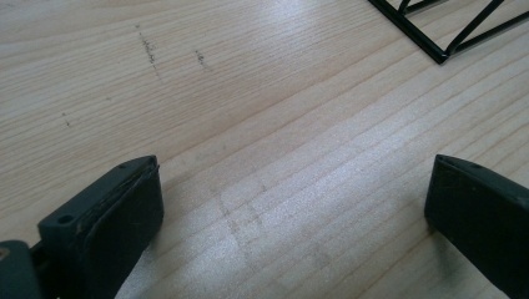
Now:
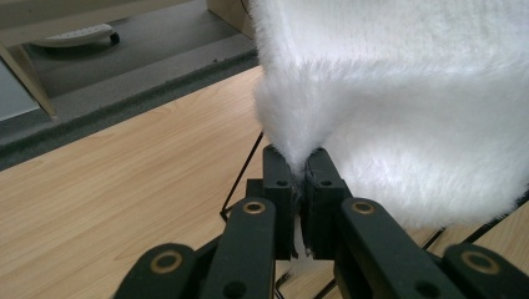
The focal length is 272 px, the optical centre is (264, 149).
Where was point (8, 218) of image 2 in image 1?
out of view
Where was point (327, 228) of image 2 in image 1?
on the gripper
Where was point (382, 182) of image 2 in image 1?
out of view
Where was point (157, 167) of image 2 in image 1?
out of view
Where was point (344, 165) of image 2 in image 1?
out of view
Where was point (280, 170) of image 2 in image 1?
on the gripper
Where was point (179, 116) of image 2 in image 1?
out of view
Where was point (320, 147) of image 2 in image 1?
out of view
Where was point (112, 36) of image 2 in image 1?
out of view
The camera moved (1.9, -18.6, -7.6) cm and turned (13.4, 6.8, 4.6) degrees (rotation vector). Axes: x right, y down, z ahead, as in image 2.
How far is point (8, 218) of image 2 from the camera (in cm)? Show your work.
Same point in image 1: out of view, so can't triangulate
Estimated depth ≈ 28.1 cm
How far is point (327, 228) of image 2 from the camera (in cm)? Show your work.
Same point in image 1: it moves with the camera, so can't triangulate
Estimated depth ≈ 8.2 cm
